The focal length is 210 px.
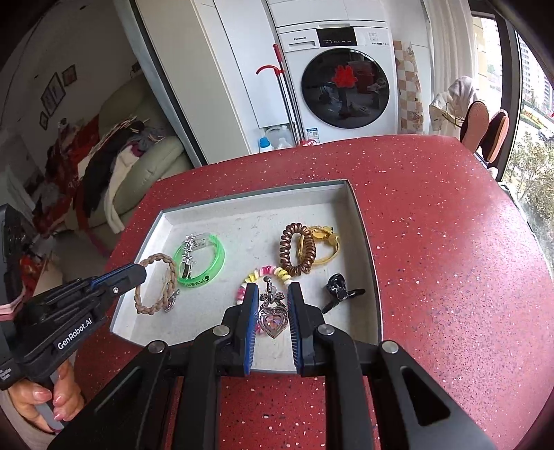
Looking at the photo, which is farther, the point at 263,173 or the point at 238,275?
the point at 263,173

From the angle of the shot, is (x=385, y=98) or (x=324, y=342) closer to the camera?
(x=324, y=342)

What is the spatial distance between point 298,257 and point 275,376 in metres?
0.125

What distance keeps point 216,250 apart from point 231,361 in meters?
0.212

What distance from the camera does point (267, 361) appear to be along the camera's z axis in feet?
0.553

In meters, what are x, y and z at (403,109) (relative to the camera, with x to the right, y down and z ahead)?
(0.799, -0.765, 0.926)

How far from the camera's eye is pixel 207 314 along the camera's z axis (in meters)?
0.213

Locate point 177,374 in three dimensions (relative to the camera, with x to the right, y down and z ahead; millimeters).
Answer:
(-34, 50, 60)

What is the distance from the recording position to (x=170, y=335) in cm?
20.6

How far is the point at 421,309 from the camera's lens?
15.7cm

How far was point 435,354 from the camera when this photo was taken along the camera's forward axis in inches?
4.92

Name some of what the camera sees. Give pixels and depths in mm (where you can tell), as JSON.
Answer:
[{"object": "braided bracelet", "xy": [156, 284]}, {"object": "red table", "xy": [450, 260], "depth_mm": 174}, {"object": "brown coil hair tie", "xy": [298, 253]}, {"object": "silver heart pendant", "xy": [274, 317], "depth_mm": 126}, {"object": "star clip", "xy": [189, 249], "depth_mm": 256}]

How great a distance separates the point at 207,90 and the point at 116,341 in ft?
3.214

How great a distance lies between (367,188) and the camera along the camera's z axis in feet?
0.903

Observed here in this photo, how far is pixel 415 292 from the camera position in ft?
0.557

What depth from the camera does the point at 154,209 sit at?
0.404m

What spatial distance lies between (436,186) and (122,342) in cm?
50.7

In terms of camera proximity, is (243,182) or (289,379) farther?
(243,182)
